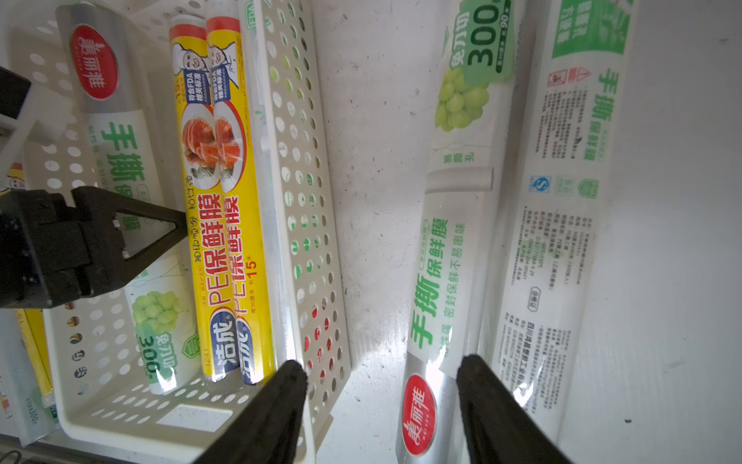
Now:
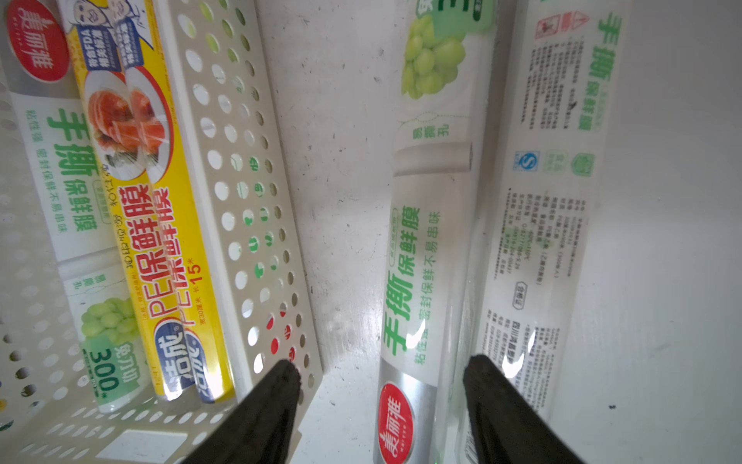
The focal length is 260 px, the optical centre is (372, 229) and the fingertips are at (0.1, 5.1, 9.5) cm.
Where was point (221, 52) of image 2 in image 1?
[293, 92]
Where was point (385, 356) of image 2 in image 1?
[412, 350]
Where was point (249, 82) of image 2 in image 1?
[309, 114]
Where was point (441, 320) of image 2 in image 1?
[464, 319]
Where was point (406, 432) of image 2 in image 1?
[428, 421]
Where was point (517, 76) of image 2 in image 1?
[532, 115]
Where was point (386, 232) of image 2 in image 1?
[415, 242]
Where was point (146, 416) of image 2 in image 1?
[196, 395]
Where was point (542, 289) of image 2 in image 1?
[553, 294]
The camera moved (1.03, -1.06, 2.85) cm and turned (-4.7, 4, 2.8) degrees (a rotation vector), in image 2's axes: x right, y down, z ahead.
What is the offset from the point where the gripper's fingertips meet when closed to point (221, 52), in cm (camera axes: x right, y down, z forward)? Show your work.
In image 1: (293, 92)
Lens distortion: small
Without the rotation = (293, 92) rotated by (4.7, -4, -2.8) degrees = (261, 64)
Parallax in x = 261 − 221 = 40 px
Pixels from centre = 261 − 372 = -111 px
Depth = (focal length × move right − pixels from centre × move ahead) ÷ parallax = (260 × 1.03 − (-111) × 2.85) ÷ 40 = (267.8 − (-316.35)) ÷ 40 = 584.15 ÷ 40 = 14.6 cm
Right of the camera ≈ -8.5 cm
Down from the camera ≈ -9.3 cm
From the fingertips = (right, down, depth) − fingertips = (-8.5, -9.3, 14.6) − (0.1, 5.1, 9.5) = (-8.6, -14.4, 5.1) cm
Between the fingers? no
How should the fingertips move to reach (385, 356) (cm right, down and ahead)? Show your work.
In image 1: (412, 350)
Lens distortion: small
Without the rotation = (412, 350) rotated by (4.7, -4, -2.8) degrees = (398, 322)
Parallax in y = 322 − 356 = -34 px
Pixels from centre = 322 − 229 = 93 px
Depth = (focal length × move down − pixels from centre × move ahead) ÷ parallax = (260 × (-1.06) − 93 × 2.85) ÷ (-34) = (-275.6 − 265.05) ÷ (-34) = -540.65 ÷ (-34) = 15.9 cm
Right of the camera ≈ 0.8 cm
Down from the camera ≈ 7.2 cm
From the fingertips = (right, down, depth) − fingertips = (0.8, 7.2, 15.9) − (0.1, 5.1, 9.5) = (0.7, 2.1, 6.4) cm
Between the fingers? no
